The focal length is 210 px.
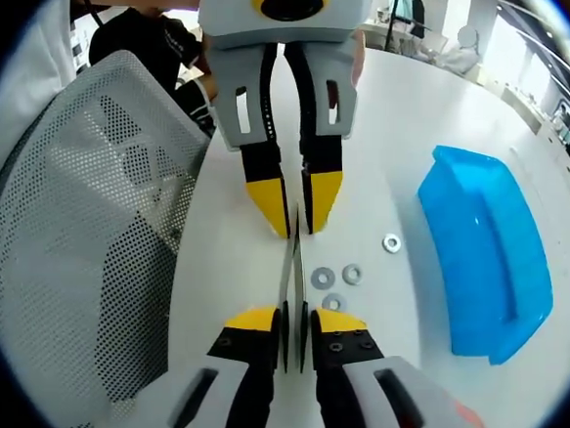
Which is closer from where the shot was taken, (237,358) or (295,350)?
(237,358)

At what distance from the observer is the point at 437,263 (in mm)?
130

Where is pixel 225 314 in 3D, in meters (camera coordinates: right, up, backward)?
(-0.041, -0.067, -0.123)

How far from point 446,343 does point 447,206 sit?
0.351 feet

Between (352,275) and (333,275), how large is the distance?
1.3 cm

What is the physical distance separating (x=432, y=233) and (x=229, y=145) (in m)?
0.169

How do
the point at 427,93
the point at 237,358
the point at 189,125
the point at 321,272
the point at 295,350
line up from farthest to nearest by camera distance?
the point at 427,93 > the point at 189,125 > the point at 321,272 > the point at 295,350 > the point at 237,358

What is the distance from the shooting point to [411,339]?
0.104m

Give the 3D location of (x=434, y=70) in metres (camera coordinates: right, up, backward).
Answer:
(0.469, 0.466, -0.408)

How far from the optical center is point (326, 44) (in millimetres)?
84

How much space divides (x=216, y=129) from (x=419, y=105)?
32.1 centimetres

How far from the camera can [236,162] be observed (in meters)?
0.193

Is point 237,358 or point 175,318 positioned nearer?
point 237,358

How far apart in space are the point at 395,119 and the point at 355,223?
0.180m

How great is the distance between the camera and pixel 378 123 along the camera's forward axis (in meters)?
0.222

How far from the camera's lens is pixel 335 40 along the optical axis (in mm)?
81

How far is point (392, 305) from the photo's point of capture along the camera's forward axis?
0.390 ft

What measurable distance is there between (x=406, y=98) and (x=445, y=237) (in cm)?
27.4

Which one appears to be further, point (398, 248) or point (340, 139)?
point (398, 248)

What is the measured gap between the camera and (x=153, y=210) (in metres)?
0.169

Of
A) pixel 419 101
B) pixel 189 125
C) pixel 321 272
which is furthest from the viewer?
pixel 419 101

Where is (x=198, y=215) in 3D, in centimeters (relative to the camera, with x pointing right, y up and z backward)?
(-7.3, -0.1, -16.4)

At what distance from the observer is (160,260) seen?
15.8 centimetres
